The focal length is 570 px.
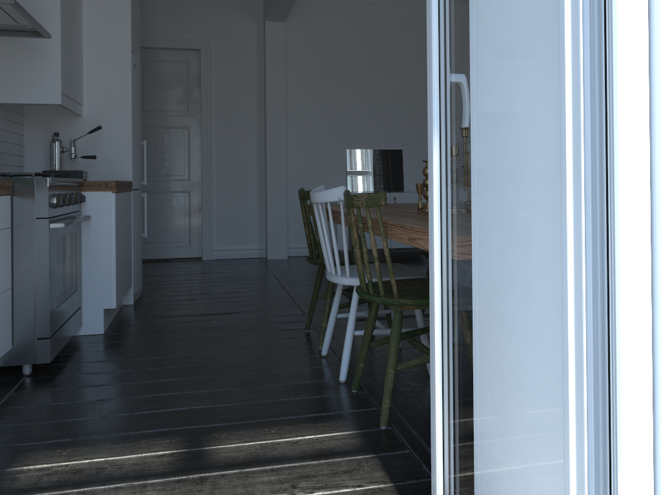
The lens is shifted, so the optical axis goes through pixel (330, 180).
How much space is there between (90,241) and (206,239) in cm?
310

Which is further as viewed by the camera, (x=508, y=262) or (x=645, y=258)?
(x=508, y=262)

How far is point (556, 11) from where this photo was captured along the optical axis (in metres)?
14.6

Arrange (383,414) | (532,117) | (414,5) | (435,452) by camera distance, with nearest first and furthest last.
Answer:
1. (435,452)
2. (383,414)
3. (414,5)
4. (532,117)

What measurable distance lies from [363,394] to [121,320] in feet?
6.35

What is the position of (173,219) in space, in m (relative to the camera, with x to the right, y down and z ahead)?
(-1.74, 0.44, 6.33)

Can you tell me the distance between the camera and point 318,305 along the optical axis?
3.93 m

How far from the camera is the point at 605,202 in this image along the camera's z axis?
31.5 inches

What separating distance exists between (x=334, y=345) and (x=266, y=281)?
2.01 meters

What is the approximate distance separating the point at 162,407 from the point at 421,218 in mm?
1230

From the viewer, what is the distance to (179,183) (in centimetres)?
634

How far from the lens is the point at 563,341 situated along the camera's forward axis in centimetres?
83

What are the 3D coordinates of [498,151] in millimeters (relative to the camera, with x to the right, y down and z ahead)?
(4253, -713, 14431)

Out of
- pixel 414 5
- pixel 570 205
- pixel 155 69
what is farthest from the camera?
pixel 414 5

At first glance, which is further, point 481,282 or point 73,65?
point 481,282

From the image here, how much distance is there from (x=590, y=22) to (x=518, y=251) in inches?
569

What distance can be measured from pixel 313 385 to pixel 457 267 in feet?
35.5

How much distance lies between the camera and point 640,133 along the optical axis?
0.74m

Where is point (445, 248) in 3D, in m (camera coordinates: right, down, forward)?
(1.39, 0.83, 6.84)

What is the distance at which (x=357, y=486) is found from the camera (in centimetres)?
160

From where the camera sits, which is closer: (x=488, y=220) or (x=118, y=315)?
(x=118, y=315)

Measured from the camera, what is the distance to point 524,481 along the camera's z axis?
12.5 metres

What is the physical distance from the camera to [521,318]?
14.1 metres
